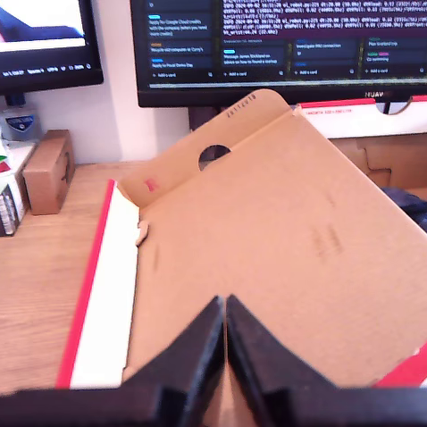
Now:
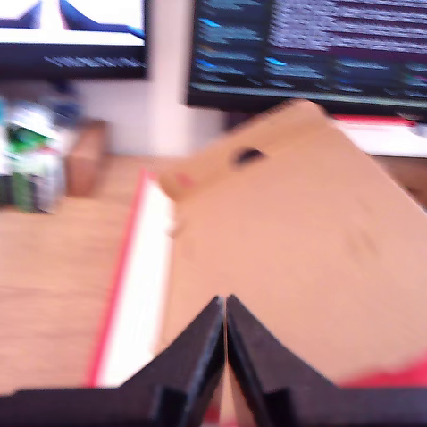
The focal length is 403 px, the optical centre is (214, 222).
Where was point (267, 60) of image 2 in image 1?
[217, 49]
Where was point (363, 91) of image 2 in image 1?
[320, 72]
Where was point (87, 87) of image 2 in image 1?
[40, 97]
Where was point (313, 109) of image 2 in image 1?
[271, 96]
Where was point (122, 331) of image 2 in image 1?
[83, 361]
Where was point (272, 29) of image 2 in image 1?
[218, 16]
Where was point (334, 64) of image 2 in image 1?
[287, 47]
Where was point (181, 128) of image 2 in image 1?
[144, 128]
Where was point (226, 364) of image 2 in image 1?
on the gripper
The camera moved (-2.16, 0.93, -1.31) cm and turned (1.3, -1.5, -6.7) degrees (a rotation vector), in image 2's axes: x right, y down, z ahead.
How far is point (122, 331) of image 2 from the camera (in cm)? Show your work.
Match in image 1: (83, 361)
Lens distortion: small
With the camera's turn undone = (83, 361) rotated by (-1.3, 1.5, 6.7) degrees = (78, 354)
Disparity in x = 78 - 122 = -44 px
Pixels from centre = 78 - 214 = -136 px
Depth = (focal length · move right - pixels from centre · move ahead) / disparity = (403 · (-2.16) - (-136) · (-1.31)) / (-44) = (-870.48 - 178.16) / (-44) = -1048.64 / (-44) = 23.8 cm
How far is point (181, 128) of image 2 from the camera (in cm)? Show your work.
Match in image 1: (144, 128)
Lens distortion: small
With the camera's turn undone = (144, 128) rotated by (-1.3, 1.5, 6.7) degrees = (166, 131)
Disparity in x = 166 - 181 = -15 px
Pixels from centre = 166 - 214 = -48 px
Depth = (focal length · move right - pixels from centre · move ahead) / disparity = (403 · (-2.16) - (-48) · (-1.31)) / (-15) = (-870.48 - 62.88) / (-15) = -933.36 / (-15) = 62.2 cm
